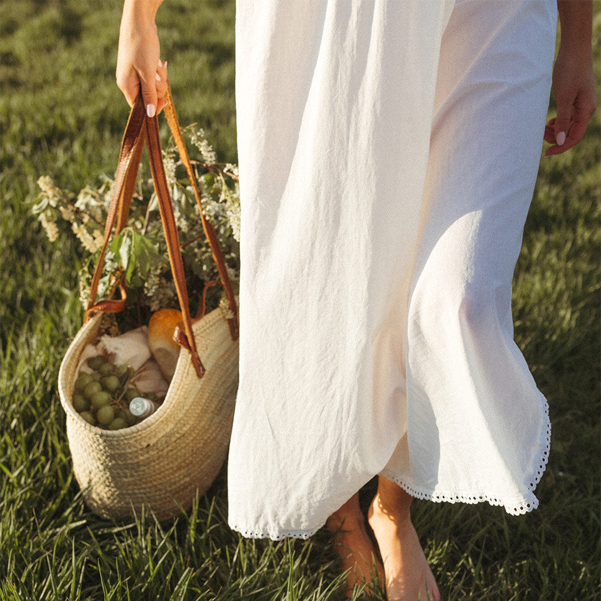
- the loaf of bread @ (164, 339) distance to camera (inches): 57.2
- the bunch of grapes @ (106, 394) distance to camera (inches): 54.3
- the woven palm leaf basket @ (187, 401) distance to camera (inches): 54.2
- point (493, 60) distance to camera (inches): 45.9
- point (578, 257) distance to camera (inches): 80.9
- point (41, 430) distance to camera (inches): 60.9
